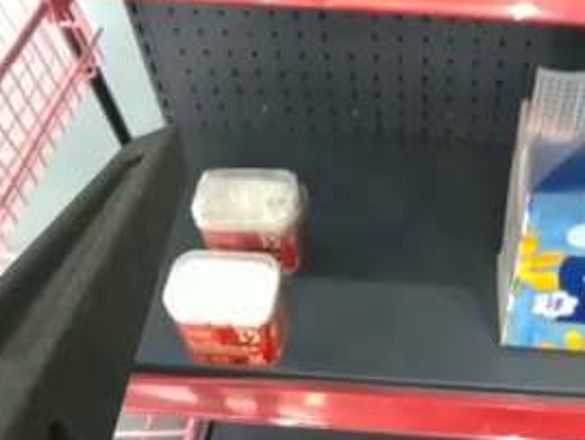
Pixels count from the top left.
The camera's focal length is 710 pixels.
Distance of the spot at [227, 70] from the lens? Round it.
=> approximately 76 centimetres
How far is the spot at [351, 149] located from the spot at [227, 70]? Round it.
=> approximately 16 centimetres
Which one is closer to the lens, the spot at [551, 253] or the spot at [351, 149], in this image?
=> the spot at [551, 253]
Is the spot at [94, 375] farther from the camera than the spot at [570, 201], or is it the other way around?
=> the spot at [570, 201]
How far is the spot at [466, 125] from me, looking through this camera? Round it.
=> approximately 77 centimetres
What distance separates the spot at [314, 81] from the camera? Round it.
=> approximately 75 centimetres
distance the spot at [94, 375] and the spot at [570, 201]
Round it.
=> approximately 41 centimetres
